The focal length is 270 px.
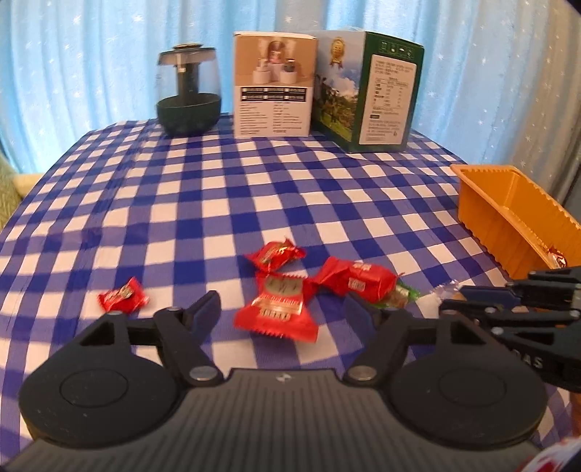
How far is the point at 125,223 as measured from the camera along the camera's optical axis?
0.253 m

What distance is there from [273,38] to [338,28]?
0.390 meters

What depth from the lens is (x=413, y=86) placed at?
369mm

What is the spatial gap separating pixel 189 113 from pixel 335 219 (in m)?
0.315

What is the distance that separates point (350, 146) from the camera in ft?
1.365

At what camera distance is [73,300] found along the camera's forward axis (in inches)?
6.92

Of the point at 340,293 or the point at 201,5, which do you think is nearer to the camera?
the point at 340,293

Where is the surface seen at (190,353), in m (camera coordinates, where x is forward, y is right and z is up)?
(0.067, -0.026, -0.034)

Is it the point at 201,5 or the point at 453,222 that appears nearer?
the point at 453,222

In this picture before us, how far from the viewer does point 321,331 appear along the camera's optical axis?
185mm

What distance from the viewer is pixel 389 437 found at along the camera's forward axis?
0.038m

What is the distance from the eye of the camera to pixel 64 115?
656 millimetres

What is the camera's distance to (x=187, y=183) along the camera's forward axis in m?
0.319

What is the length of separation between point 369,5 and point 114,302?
2.547ft

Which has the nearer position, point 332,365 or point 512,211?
point 332,365

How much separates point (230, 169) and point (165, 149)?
0.144 meters

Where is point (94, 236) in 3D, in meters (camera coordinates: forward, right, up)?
(0.235, -0.197, -0.007)

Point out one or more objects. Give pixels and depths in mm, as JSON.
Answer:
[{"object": "flat red packet", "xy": [278, 309], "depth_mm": 161}]
